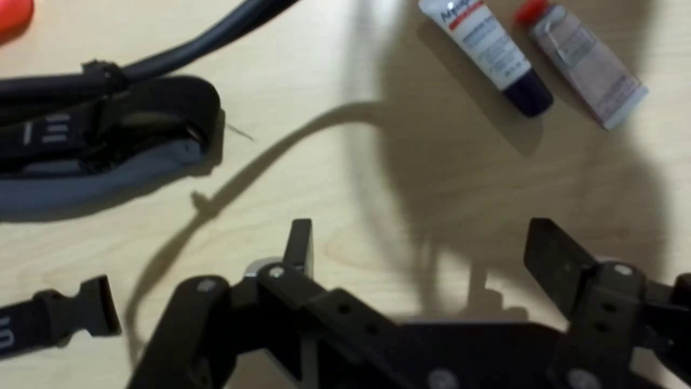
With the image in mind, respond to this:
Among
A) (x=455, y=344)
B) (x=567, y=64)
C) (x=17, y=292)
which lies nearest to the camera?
(x=455, y=344)

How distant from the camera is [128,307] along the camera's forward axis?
0.23 metres

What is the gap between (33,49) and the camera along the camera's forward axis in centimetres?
21.5

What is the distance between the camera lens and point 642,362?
232 millimetres

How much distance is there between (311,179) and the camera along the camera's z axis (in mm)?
219

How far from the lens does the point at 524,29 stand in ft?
0.68

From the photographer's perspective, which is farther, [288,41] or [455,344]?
[288,41]

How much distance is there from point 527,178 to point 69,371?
0.935ft

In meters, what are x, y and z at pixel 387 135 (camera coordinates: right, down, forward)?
(0.022, -0.033, 0.216)

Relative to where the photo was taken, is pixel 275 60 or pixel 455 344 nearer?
pixel 455 344

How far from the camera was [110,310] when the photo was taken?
0.736 ft

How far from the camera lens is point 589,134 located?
214 mm

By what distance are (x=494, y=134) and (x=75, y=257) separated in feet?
0.80

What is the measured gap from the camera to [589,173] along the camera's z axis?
0.22 m

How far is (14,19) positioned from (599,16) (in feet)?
1.00

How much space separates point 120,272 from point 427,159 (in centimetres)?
18.5

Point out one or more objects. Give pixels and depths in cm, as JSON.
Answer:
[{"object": "strap", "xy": [161, 108], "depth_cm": 19.0}]

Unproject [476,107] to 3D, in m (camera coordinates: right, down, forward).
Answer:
(0.069, -0.048, 0.214)
